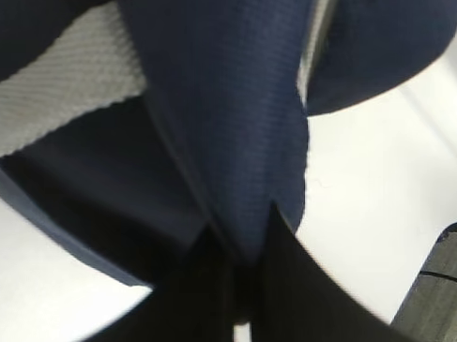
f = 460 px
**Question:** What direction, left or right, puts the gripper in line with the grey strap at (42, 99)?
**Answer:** left

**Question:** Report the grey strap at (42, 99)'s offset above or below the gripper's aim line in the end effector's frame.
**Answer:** up: 44 mm

